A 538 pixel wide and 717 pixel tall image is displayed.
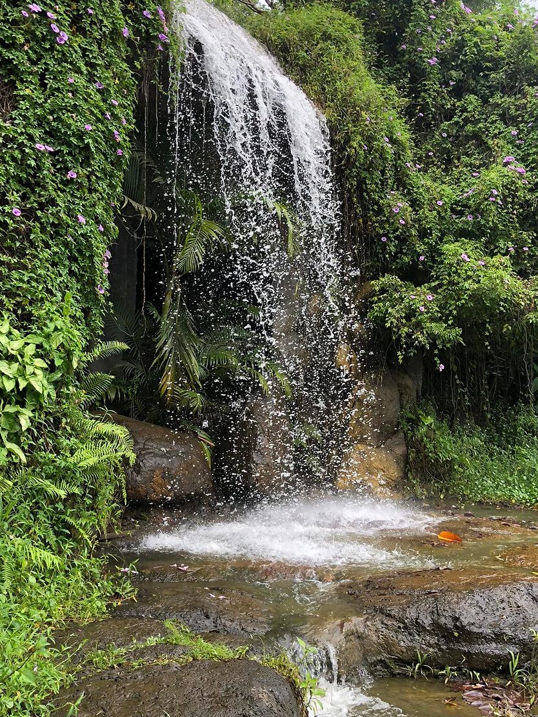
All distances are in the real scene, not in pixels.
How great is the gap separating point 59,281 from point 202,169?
12.3 ft

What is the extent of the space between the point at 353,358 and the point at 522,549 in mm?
3917

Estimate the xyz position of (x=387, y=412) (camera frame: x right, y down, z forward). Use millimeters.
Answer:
(1746, 790, 9351)

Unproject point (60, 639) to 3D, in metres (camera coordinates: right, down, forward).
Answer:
(-1.11, 1.50, 3.38)

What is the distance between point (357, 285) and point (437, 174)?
2.46 metres

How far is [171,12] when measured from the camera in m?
6.21

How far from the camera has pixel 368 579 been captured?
4846 mm

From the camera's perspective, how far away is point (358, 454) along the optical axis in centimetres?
893

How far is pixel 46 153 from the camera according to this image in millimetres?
4509

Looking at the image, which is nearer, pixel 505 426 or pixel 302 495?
pixel 302 495

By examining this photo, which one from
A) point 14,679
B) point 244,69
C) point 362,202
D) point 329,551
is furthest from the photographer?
point 362,202

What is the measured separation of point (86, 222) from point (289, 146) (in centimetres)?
404

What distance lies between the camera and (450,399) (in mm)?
10520

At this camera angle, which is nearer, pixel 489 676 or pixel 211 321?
pixel 489 676

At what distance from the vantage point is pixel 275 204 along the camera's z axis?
7.73 metres

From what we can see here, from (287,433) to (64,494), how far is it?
4.09m

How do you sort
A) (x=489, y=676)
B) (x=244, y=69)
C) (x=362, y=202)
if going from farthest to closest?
(x=362, y=202) > (x=244, y=69) > (x=489, y=676)

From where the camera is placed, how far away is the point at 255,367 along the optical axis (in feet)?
25.5

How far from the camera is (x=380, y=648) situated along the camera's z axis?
405 cm

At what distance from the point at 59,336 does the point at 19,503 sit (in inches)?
45.4

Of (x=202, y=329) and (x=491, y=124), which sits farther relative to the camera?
(x=491, y=124)

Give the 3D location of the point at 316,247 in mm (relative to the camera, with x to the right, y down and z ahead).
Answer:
(657, -1551, 8635)

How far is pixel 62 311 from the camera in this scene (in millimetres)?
4559
